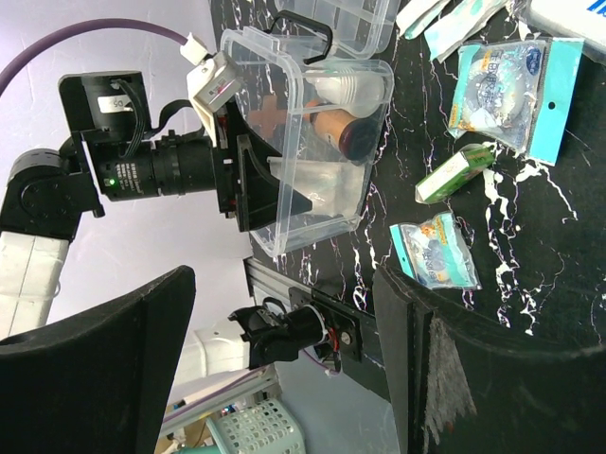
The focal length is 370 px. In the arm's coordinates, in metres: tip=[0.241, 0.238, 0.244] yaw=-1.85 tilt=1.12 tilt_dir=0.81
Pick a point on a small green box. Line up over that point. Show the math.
Small green box: at (468, 163)
Spot straight below the gripper: (576, 188)
Gap right in the picture: about -0.063 m
Gap up in the picture: about 0.007 m
Picture right, in the arm's axes = (cos(yaw), sin(yaw)) = (cos(-1.85), sin(-1.85)) = (-0.276, -0.961)
Picture up, in the arm's axes = (-sin(yaw), cos(yaw)) = (0.961, -0.276)
Move = gap right * picture right + gap up * picture up = -0.063 * (-0.276, -0.961) + 0.007 * (0.961, -0.276) = (0.024, 0.059) m
Target = tip + move = (0.241, 0.238) + (0.024, 0.059) = (0.265, 0.297) m
Length of the move = sqrt(0.024^2 + 0.059^2) = 0.064 m
Already lined up (within 0.02 m)? 0.064 >= 0.02, so no
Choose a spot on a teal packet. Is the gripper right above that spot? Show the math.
Teal packet: at (514, 90)
Spot straight below the gripper: (576, 188)
Gap right in the picture: about -0.050 m
Gap up in the picture: about 0.059 m
Picture right, in the arm's axes = (cos(yaw), sin(yaw)) = (cos(-1.85), sin(-1.85)) = (-0.276, -0.961)
Picture up, in the arm's axes = (-sin(yaw), cos(yaw)) = (0.961, -0.276)
Move = gap right * picture right + gap up * picture up = -0.050 * (-0.276, -0.961) + 0.059 * (0.961, -0.276) = (0.070, 0.032) m
Target = tip + move = (0.241, 0.238) + (0.070, 0.032) = (0.311, 0.270) m
Length of the move = sqrt(0.070^2 + 0.032^2) = 0.077 m
Lined up (within 0.02 m)? 0.077 >= 0.02, so no
